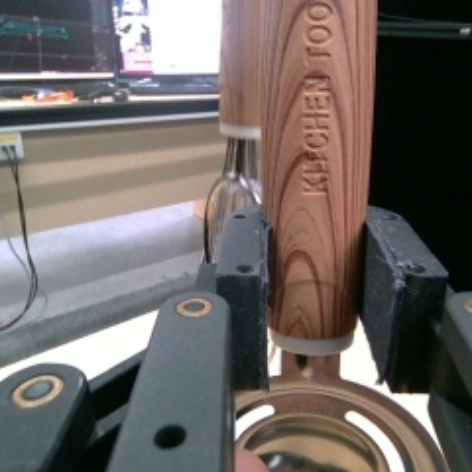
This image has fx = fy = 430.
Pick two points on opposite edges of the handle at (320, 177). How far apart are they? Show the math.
Real size: about 2.3 cm
Edges: (266, 177), (366, 177)
Apparent size = 366 - 266 = 100 px
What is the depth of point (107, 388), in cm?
7.0
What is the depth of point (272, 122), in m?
0.10
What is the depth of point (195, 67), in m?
1.98
